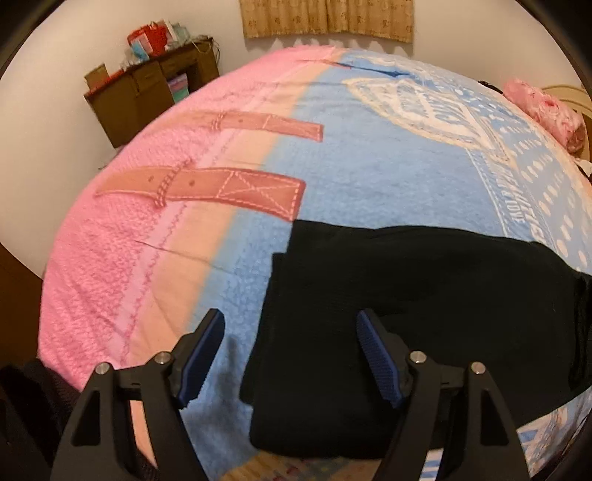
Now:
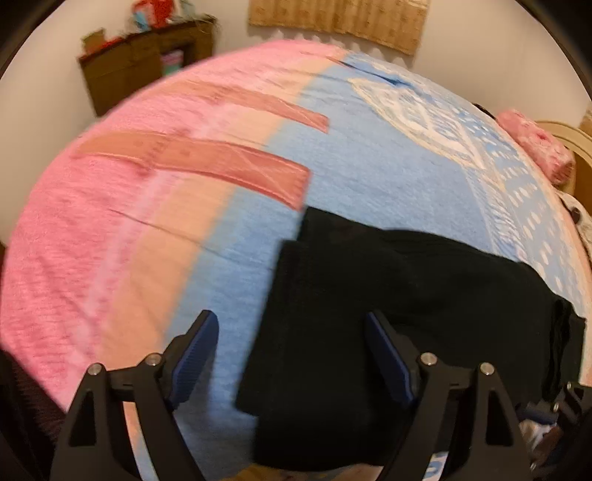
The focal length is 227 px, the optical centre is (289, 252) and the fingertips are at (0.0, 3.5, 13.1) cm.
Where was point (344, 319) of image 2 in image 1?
[337, 320]
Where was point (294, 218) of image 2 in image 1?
[289, 230]
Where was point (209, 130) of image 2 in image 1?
[210, 158]
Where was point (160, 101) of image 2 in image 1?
[165, 136]
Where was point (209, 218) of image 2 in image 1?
[215, 239]
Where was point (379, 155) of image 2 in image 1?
[374, 154]
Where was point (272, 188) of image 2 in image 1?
[269, 205]
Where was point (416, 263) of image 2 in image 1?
[412, 259]
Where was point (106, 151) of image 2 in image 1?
[123, 188]
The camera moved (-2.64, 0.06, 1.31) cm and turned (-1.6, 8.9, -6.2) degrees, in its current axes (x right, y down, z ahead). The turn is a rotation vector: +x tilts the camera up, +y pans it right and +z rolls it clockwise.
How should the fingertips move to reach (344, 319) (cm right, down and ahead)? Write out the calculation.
Same point in image 1: (337, 320)
Lens distortion: small
Without the rotation = (337, 320) rotated by (1.6, -8.9, 6.2) degrees = (294, 315)
Parallax in x = 294 − 344 = -50 px
Pixels from centre = 294 − 289 = 5 px
Depth = (focal length × move right − pixels from centre × move ahead) ÷ parallax = (227 × (-2.64) − 5 × 1.31) ÷ (-50) = (-599.28 − 6.55) ÷ (-50) = -605.83 ÷ (-50) = 12.1 cm
Right of the camera ≈ 3.1 cm
Down from the camera ≈ 3.8 cm
Offset = (right, down, depth) − fingertips = (3.1, 3.8, 12.1) − (0.0, 3.5, 13.1) = (3.1, 0.3, -1.0) cm
Would the fingertips close on that exact spot? maybe
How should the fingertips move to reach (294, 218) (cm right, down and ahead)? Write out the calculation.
Same point in image 1: (289, 230)
Lens distortion: small
Without the rotation = (289, 230) rotated by (1.6, -8.9, 6.2) degrees = (256, 221)
Parallax in x = 256 − 294 = -38 px
Pixels from centre = 256 − 289 = -33 px
Depth = (focal length × move right − pixels from centre × move ahead) ÷ parallax = (227 × (-2.64) − (-33) × 1.31) ÷ (-38) = (-599.28 − (-43.23)) ÷ (-38) = -556.05 ÷ (-38) = 14.6 cm
Right of the camera = (x − centre x) × depth ÷ focal length = (294 − 289) × 14.6 ÷ 227 = 0.3 cm
Down from the camera = (y − centre y) × depth ÷ focal length = (218 − 252) × 14.6 ÷ 227 = -2.2 cm
Offset = (right, down, depth) − fingertips = (0.3, -2.2, 14.6) − (0.0, 3.5, 13.1) = (0.3, -5.7, 1.5) cm
Would the fingertips close on that exact spot? no
